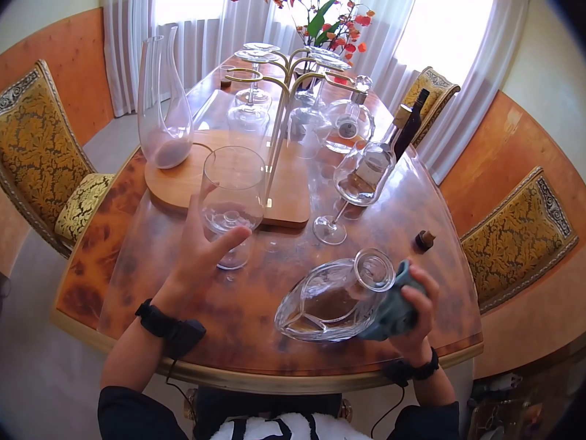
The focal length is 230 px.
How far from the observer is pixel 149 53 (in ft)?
4.638

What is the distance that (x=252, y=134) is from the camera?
0.560 meters

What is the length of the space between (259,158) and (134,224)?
328mm

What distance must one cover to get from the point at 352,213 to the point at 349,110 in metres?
0.301

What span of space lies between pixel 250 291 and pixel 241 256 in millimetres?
68

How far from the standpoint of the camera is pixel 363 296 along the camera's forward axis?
0.771ft

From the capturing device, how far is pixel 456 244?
1.844 feet

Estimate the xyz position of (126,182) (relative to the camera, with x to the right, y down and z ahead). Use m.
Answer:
(-0.400, -0.090, 0.431)

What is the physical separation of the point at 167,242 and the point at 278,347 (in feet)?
0.936

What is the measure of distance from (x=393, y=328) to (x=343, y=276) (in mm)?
95

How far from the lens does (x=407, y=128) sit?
616 millimetres

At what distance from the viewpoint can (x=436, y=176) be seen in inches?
83.00

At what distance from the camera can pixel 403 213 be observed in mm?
582

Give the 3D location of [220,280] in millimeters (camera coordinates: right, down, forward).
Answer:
(-125, 105, 370)

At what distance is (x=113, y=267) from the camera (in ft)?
1.033

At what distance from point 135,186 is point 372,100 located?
51.01 inches

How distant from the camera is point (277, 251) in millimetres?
429

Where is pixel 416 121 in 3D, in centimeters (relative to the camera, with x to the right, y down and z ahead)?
(39.3, -30.5, 58.4)
